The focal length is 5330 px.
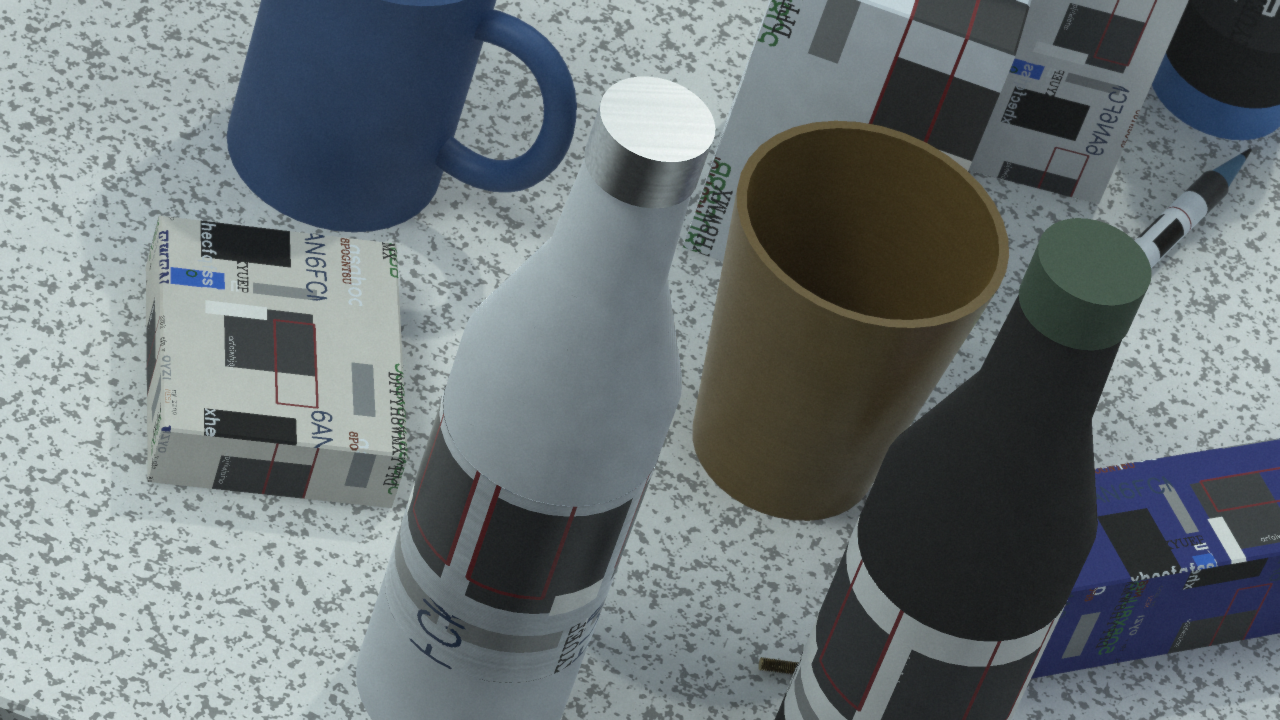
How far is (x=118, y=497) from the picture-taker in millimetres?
1525

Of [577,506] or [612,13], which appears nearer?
[577,506]

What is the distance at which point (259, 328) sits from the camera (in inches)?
61.01

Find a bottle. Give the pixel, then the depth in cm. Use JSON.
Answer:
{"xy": [980, 509], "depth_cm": 138.5}

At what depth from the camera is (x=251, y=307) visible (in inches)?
61.20

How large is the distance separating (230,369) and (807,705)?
0.664 ft

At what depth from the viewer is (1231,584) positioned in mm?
1566

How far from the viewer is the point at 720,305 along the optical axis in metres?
1.55

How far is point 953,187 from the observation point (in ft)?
5.11

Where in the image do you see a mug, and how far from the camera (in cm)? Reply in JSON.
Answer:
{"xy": [380, 107], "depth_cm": 158.0}

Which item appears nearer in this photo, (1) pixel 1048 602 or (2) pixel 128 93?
(1) pixel 1048 602

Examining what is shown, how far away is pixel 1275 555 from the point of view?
5.130 ft

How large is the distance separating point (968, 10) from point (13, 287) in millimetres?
293

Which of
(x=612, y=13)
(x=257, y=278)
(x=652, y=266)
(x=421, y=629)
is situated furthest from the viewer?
(x=612, y=13)

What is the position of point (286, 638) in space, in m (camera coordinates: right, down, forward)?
(-0.100, 0.079, 1.505)

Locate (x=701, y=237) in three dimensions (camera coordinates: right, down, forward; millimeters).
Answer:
(19, -38, 1643)

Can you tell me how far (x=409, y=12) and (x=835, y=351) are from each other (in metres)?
0.16

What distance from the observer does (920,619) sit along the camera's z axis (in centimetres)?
141.0

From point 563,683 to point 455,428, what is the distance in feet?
0.33
